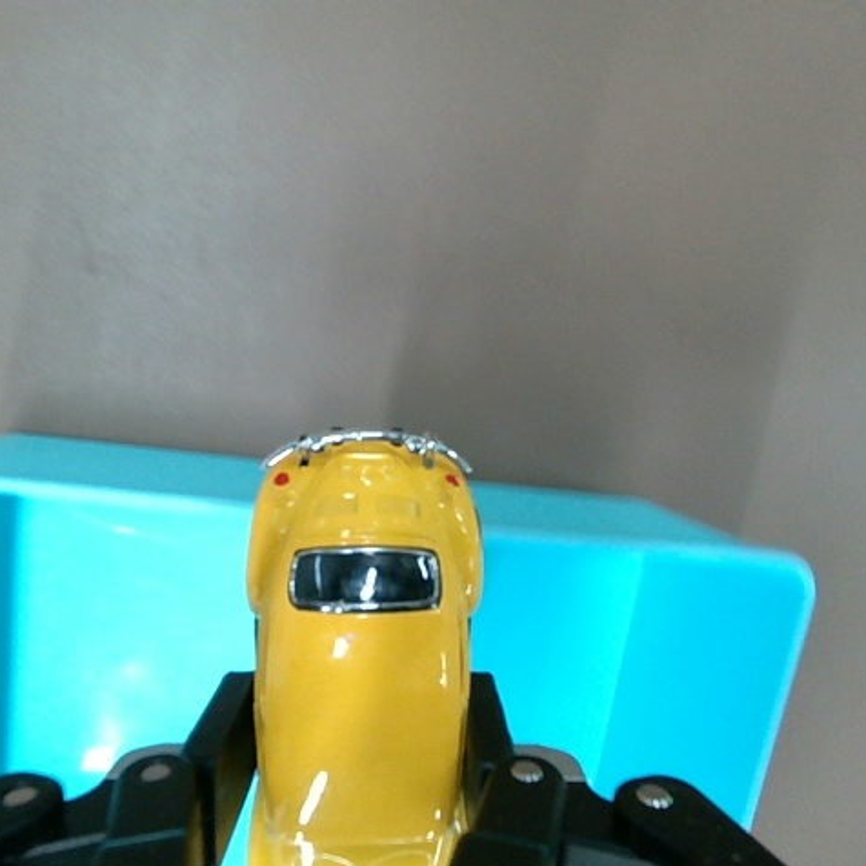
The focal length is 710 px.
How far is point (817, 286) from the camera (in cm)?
32.8
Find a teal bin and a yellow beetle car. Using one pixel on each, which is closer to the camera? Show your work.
Teal bin: at (30, 604), depth ~ 31.0 cm
Yellow beetle car: at (366, 535), depth ~ 12.1 cm
Depths: 12.1 < 31.0
Closer to the camera: yellow beetle car
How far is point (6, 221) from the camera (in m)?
0.278
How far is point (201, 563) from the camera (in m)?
0.314
